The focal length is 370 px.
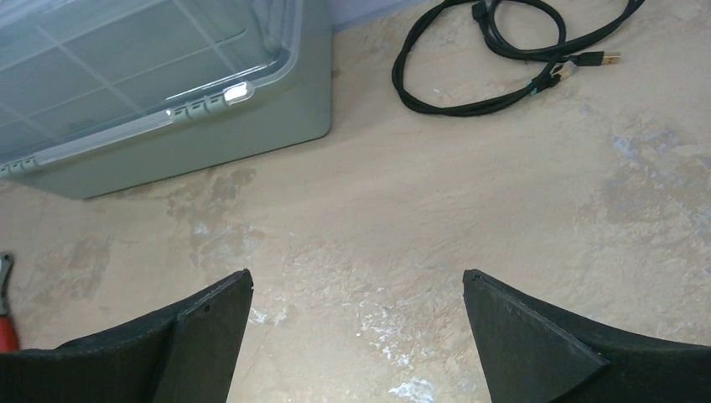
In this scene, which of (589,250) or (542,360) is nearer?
(542,360)

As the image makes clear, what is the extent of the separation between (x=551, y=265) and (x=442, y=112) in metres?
0.170

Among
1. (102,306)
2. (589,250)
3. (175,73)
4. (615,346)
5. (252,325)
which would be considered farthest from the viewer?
(102,306)

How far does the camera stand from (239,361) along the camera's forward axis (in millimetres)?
327

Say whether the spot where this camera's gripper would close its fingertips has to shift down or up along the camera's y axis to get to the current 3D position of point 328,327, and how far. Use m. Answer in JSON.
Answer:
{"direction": "down", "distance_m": 0.077}

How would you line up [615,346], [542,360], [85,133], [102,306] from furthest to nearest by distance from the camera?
1. [102,306]
2. [85,133]
3. [542,360]
4. [615,346]

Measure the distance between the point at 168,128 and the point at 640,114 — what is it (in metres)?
0.416

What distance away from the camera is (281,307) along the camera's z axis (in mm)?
334

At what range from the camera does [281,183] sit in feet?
1.300

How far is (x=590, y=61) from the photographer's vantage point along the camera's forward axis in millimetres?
322

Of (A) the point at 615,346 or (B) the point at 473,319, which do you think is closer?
(A) the point at 615,346

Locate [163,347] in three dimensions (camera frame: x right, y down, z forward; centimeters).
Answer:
(-4.5, 3.2, 8.1)

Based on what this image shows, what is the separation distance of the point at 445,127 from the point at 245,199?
0.749 ft

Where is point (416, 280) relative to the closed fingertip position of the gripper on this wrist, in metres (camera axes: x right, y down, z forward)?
(0.047, 0.035, 0.153)

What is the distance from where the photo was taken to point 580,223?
276 millimetres

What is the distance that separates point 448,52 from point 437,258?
0.229 meters

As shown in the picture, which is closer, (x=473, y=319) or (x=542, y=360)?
(x=542, y=360)

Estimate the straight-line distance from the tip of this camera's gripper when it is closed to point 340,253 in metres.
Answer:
0.190

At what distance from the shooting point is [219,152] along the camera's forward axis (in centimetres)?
40.7

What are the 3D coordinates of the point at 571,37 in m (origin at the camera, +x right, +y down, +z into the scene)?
(0.199, -0.160, 0.342)

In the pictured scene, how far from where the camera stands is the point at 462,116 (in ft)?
1.152

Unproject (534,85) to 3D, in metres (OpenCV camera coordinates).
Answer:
(0.153, -0.108, 0.322)

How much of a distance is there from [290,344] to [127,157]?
27.5cm

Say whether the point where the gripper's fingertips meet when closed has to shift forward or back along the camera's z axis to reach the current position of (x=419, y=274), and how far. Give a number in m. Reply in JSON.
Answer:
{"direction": "forward", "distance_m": 0.155}

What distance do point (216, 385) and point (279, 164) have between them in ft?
1.049

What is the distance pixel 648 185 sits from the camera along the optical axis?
270mm

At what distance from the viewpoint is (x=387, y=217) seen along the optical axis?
13.18 inches
